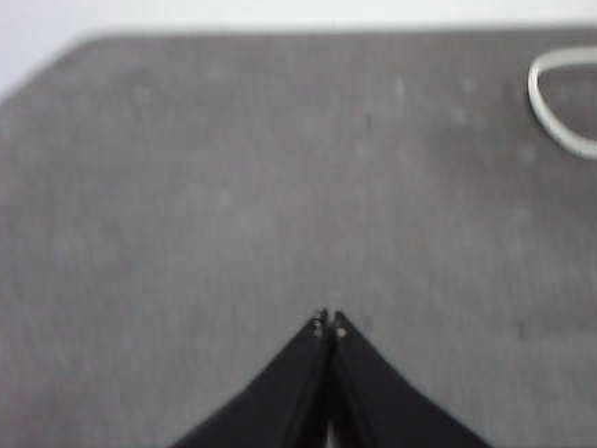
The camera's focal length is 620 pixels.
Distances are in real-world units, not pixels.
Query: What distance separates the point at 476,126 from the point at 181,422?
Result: around 345 mm
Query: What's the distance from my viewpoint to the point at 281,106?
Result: around 553 mm
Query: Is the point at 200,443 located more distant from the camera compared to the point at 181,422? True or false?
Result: false
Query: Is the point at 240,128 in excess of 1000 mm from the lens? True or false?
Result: false
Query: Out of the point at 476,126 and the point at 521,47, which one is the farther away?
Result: the point at 521,47
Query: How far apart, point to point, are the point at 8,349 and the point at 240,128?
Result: around 262 mm
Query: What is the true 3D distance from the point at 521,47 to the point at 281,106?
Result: around 293 mm
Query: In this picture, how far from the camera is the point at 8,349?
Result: around 316 mm
